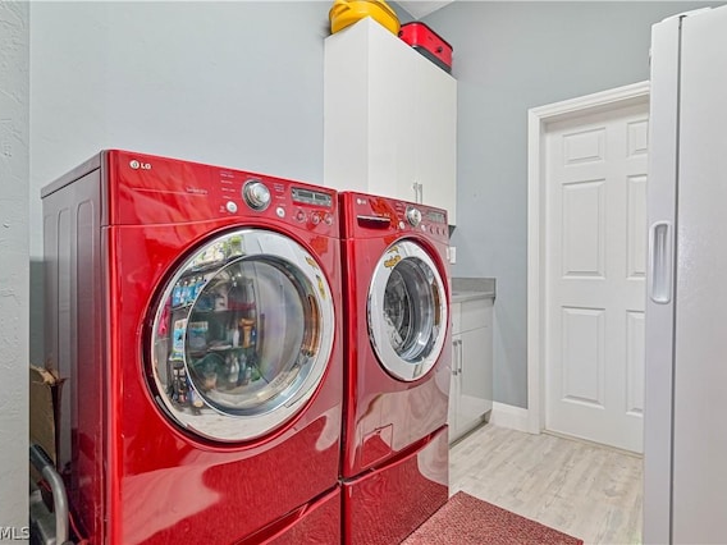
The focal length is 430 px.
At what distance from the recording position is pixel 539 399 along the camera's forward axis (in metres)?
2.65

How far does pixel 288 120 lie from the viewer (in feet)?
7.22

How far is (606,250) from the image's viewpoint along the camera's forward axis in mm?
2517

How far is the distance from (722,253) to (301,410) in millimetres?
1114

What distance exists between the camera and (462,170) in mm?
2952

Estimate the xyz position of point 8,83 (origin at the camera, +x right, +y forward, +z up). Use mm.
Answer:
(-583, 685, 310)

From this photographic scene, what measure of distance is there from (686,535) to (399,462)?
0.79 metres

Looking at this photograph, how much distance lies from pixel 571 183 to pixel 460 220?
71 cm

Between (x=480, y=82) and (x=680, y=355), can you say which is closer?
(x=680, y=355)

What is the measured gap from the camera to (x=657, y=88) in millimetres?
1150

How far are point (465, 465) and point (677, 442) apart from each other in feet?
4.12

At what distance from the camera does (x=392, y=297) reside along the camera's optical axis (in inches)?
61.5

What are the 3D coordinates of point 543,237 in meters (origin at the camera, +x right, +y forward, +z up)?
(1.10, 2.69, 0.22)

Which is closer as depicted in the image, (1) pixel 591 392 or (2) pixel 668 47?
(2) pixel 668 47

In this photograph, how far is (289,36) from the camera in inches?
87.0

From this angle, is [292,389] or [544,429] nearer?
[292,389]

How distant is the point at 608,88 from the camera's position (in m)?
2.40

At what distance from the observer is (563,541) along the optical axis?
1563mm

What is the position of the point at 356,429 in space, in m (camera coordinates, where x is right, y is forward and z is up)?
(-0.02, 1.31, -0.48)

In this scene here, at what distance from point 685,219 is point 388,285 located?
86 cm

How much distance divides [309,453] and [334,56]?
205 cm

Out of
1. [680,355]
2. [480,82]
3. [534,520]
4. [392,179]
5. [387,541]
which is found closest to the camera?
[680,355]

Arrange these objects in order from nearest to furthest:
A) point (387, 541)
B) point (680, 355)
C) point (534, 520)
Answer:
point (680, 355) → point (387, 541) → point (534, 520)
